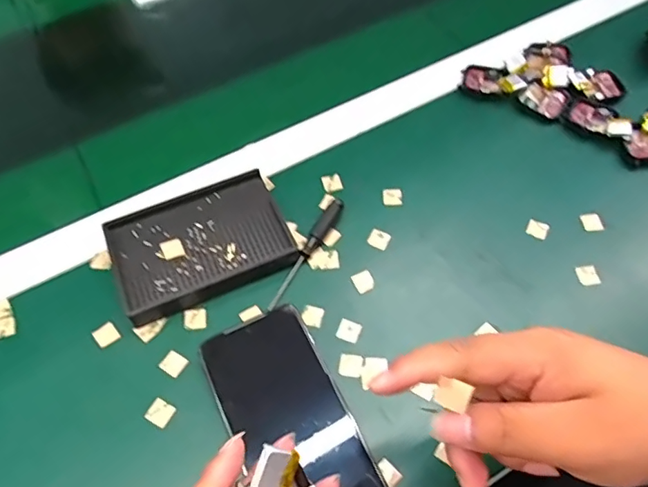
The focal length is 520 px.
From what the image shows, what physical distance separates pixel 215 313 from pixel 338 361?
10.2 centimetres

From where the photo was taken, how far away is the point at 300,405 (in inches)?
14.01

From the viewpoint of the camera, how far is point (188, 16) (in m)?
1.141

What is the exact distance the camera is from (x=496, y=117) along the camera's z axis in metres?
0.486

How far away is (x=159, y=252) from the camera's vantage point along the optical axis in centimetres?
41.0

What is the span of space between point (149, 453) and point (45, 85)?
1.051m

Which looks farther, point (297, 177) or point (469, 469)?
point (297, 177)

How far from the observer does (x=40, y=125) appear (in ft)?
3.793

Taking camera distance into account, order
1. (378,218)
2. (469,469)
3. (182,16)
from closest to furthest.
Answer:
(469,469)
(378,218)
(182,16)

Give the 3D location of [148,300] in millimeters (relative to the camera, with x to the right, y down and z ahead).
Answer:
(-132, 43, 388)

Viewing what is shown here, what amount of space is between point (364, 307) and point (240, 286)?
9.9cm

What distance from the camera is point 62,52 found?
1124 millimetres

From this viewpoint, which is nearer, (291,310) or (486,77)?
(291,310)

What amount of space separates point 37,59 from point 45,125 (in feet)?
0.459

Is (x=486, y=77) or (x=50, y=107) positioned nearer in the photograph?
(x=486, y=77)

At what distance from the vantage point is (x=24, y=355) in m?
0.387

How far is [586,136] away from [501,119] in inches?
3.13

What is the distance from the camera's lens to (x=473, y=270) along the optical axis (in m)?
0.423

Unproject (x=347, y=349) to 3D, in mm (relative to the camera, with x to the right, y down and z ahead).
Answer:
(18, 79, 382)

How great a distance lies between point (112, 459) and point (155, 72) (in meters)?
1.055

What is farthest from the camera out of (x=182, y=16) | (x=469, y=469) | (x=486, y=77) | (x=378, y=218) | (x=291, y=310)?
(x=182, y=16)

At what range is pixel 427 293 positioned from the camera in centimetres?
41.5

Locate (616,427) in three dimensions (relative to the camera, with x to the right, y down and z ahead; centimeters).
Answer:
(12.9, 8.1, 22.7)
